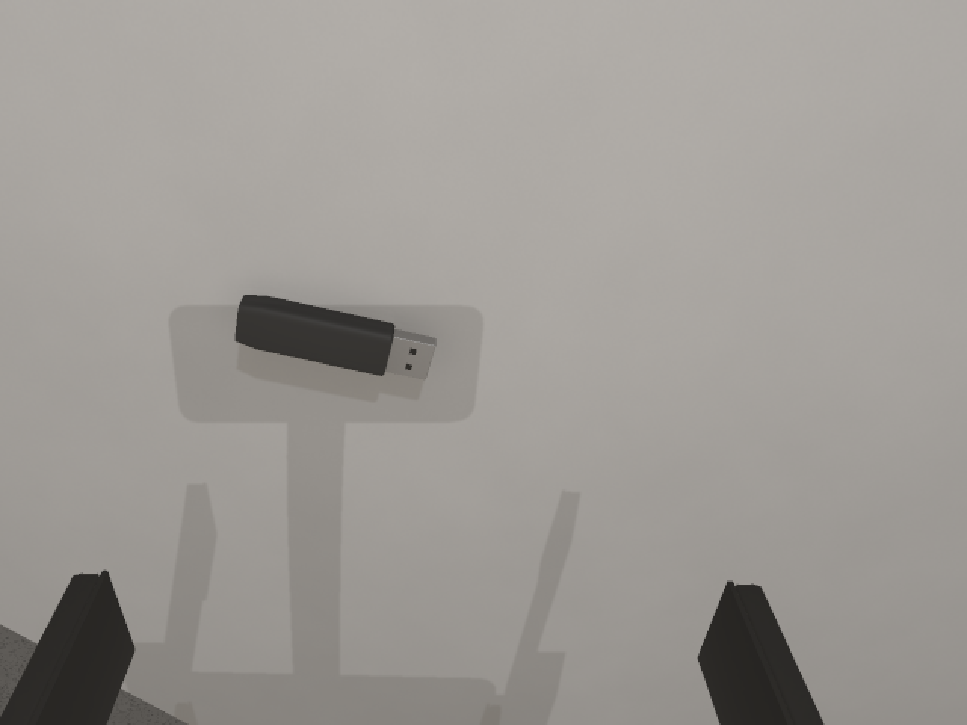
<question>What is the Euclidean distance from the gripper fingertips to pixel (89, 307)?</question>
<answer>Around 133 mm, I'd say.</answer>
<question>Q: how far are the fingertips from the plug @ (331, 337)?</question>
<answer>I estimate 87 mm.</answer>
